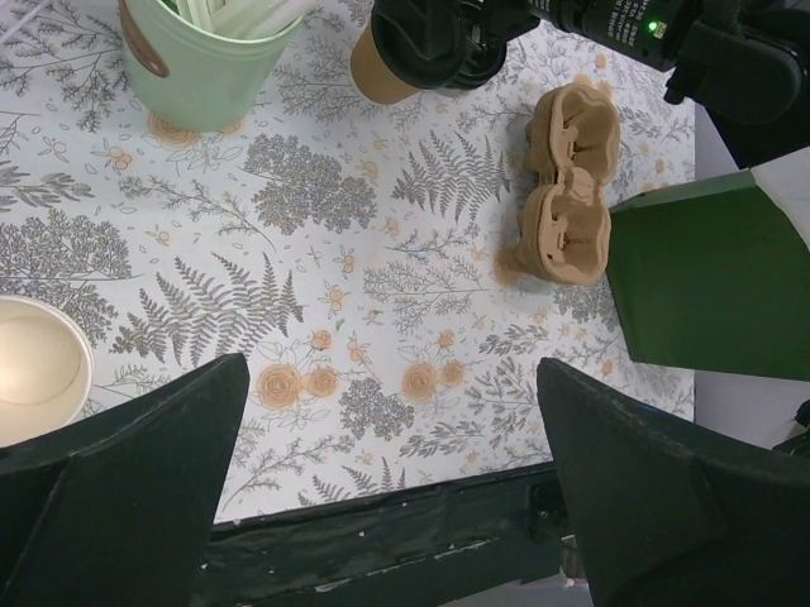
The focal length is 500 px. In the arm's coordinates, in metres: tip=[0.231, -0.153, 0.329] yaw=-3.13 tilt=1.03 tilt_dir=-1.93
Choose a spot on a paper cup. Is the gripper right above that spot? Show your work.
Paper cup: pixel (46, 353)
Where the gripper would land: (205, 345)
Error right in the picture ≈ -0.107 m
Error up in the picture ≈ -0.004 m
Picture right, in the arm's axes = (cos(yaw), sin(yaw)) = (cos(-3.13), sin(-3.13)) = (-1.000, -0.012)
Picture up, in the arm's axes = (-sin(yaw), cos(yaw)) = (0.012, -1.000)
Move = error right × picture right + error up × picture up = -0.107 × (-1.000, -0.012) + (-0.004) × (0.012, -1.000) = (0.107, 0.005) m
Goal = tip + move = (0.231, -0.153) + (0.107, 0.005) = (0.338, -0.148) m
Distance to move = √(0.107² + 0.005²) = 0.107 m
Lined up (within 0.02 m)? 0.107 ≥ 0.02, so no
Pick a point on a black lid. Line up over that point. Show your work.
Black lid: pixel (420, 43)
Where the gripper would land: (205, 345)
Error right in the picture ≈ 0.138 m
Error up in the picture ≈ 0.242 m
Picture right, in the arm's axes = (cos(yaw), sin(yaw)) = (cos(-3.13), sin(-3.13)) = (-1.000, -0.012)
Picture up, in the arm's axes = (-sin(yaw), cos(yaw)) = (0.012, -1.000)
Move = error right × picture right + error up × picture up = 0.138 × (-1.000, -0.012) + 0.242 × (0.012, -1.000) = (-0.135, -0.244) m
Goal = tip + move = (0.231, -0.153) + (-0.135, -0.244) = (0.096, -0.397) m
Distance to move = √((-0.135)² + (-0.244)²) = 0.279 m
Lined up already (within 0.02 m)? 0.279 ≥ 0.02, so no
